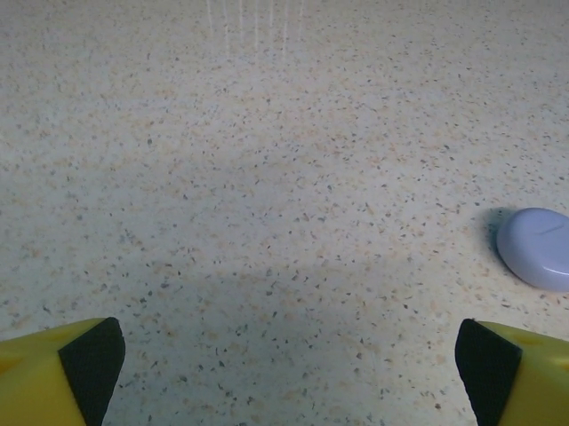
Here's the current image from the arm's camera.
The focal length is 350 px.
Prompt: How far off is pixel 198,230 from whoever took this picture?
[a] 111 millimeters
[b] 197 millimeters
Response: [b] 197 millimeters

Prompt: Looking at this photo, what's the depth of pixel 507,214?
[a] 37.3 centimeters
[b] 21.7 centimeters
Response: [b] 21.7 centimeters

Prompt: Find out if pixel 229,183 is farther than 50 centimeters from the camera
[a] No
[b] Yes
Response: [a] No

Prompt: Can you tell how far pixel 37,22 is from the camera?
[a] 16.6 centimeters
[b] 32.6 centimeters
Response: [b] 32.6 centimeters

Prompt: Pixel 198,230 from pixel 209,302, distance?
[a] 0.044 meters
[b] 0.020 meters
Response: [a] 0.044 meters

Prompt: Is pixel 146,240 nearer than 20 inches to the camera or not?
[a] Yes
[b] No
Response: [a] Yes

